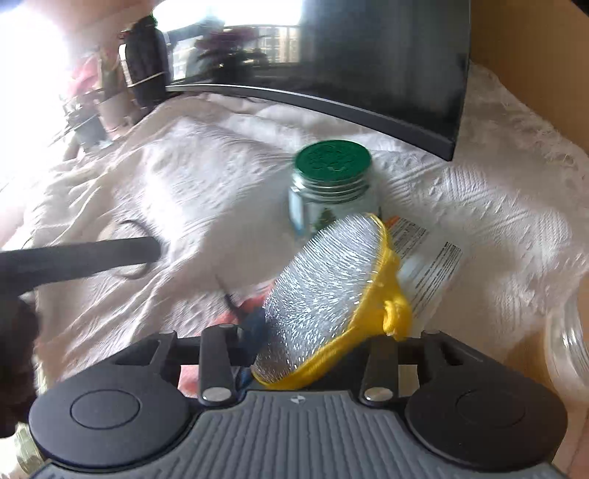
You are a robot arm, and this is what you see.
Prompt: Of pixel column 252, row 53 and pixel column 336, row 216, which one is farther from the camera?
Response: For pixel column 336, row 216 versus pixel column 252, row 53, the deeper object is pixel column 252, row 53.

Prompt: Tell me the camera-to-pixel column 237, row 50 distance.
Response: Along the camera's viewing axis, pixel column 237, row 50 is 0.323 m out.

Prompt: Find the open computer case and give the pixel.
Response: I can't find the open computer case in this picture.

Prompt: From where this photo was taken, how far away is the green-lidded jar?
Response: The green-lidded jar has a depth from the camera of 0.198 m.

